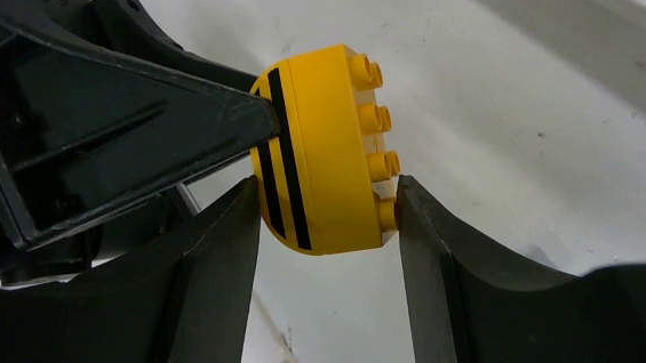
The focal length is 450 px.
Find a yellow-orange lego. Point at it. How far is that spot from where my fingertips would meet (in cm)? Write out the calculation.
Where the fingertips would meet: pixel (330, 187), depth ≈ 14.9 cm
Yellow-orange lego: pixel (325, 174), depth ≈ 13.7 cm
Ahead = object depth − fingertip depth = 13.7 − 14.9 = -1.2 cm
Right of the fingertips ≈ -0.1 cm
Down from the fingertips ≈ -0.6 cm
Total distance = √(ahead² + right² + down²) = √((-1.2)² + (-0.1)² + (-0.6)²) = 1.3 cm
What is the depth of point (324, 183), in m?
0.137
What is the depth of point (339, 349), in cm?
27.5
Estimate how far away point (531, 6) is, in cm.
21.1
